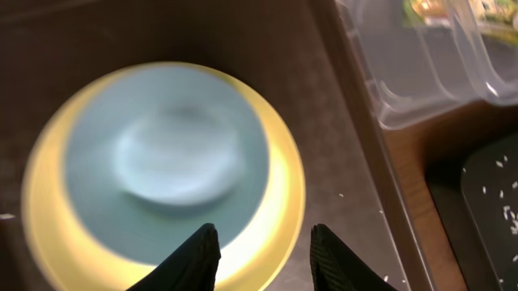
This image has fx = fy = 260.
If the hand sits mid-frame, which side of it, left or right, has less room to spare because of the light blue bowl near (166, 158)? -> Left.
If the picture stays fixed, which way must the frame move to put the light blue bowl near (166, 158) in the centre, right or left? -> Left.
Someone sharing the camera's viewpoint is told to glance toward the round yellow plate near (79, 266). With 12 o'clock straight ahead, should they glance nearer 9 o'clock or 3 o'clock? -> 9 o'clock.
